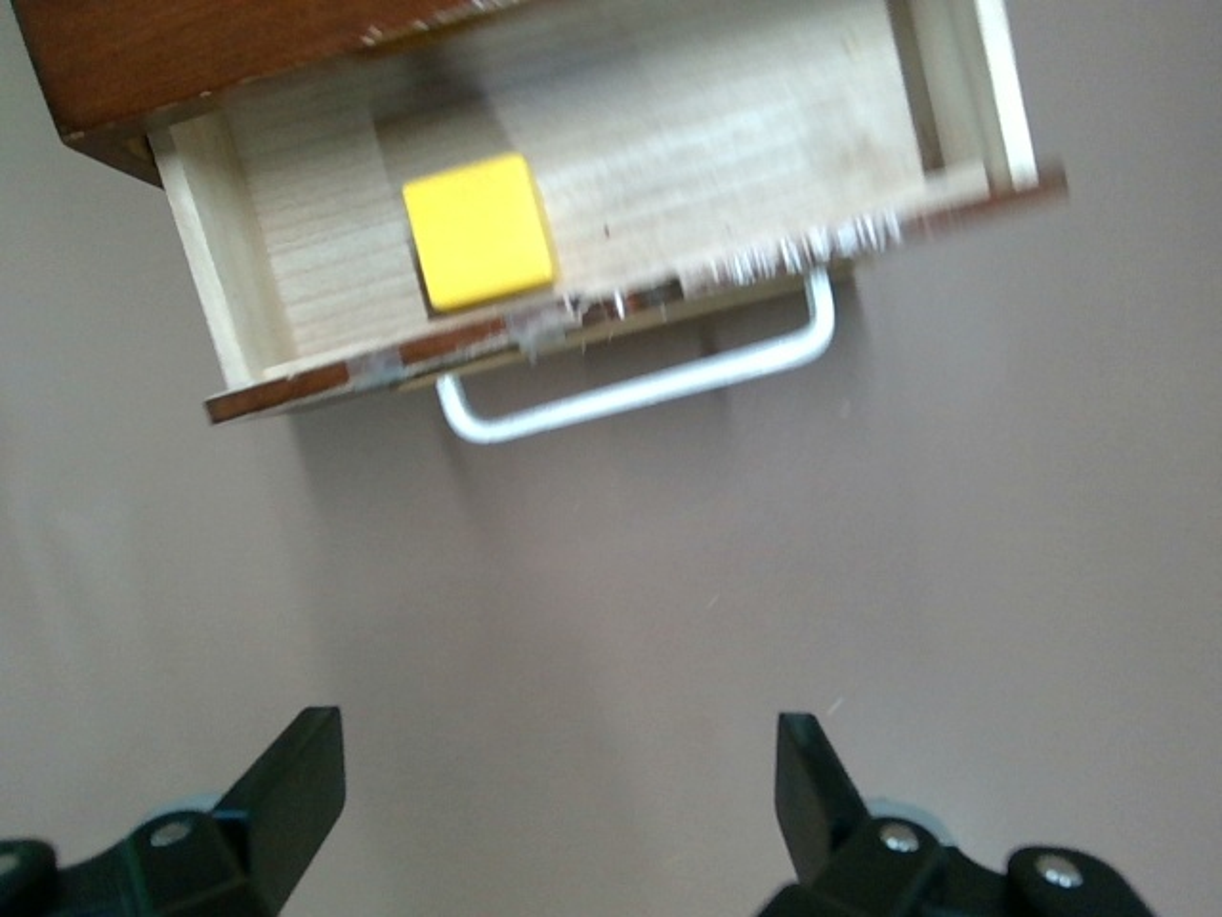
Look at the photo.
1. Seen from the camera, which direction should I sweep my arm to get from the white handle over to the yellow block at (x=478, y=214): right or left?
left
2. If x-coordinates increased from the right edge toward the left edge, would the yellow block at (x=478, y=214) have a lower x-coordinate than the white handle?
no
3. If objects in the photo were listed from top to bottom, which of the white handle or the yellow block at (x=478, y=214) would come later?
the white handle
